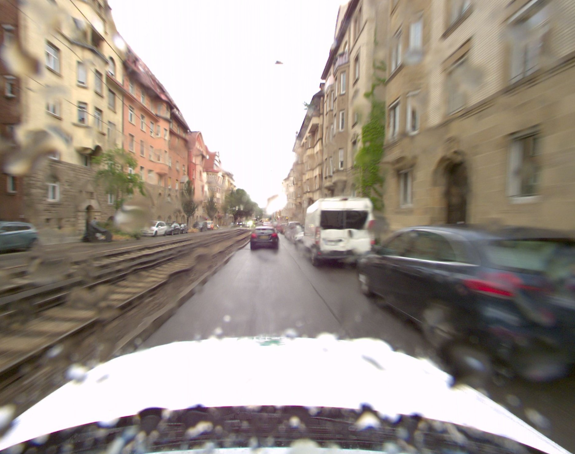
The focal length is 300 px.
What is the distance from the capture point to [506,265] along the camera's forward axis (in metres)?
3.24

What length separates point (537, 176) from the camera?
8.02 m

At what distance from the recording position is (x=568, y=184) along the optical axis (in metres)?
7.33

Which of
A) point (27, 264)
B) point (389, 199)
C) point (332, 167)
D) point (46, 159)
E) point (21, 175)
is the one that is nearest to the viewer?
point (27, 264)

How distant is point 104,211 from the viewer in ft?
91.2

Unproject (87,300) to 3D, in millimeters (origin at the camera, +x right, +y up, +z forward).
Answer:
(-4067, -1464, 5630)

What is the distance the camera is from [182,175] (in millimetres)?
54175

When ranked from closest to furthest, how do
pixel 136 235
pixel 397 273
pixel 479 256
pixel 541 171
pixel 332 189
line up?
pixel 479 256 < pixel 397 273 < pixel 541 171 < pixel 136 235 < pixel 332 189

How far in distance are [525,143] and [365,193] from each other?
473 inches

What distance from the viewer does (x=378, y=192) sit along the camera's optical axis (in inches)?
863

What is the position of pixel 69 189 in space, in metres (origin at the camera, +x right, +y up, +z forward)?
(-17.95, 3.03, 22.58)

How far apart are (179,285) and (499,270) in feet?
20.2

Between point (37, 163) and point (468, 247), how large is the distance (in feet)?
83.8

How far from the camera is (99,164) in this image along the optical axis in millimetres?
22386

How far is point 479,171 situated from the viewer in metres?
10.1

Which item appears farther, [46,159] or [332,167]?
[332,167]

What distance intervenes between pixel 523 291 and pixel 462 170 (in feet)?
37.3

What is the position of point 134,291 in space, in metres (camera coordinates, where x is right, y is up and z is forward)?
(-3.68, -1.51, 6.76)

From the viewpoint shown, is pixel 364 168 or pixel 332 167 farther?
pixel 332 167

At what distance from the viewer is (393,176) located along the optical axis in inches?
655

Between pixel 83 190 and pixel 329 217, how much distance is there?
23.6 meters

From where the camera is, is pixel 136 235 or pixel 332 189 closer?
pixel 136 235

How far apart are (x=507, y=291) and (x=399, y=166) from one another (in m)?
12.8
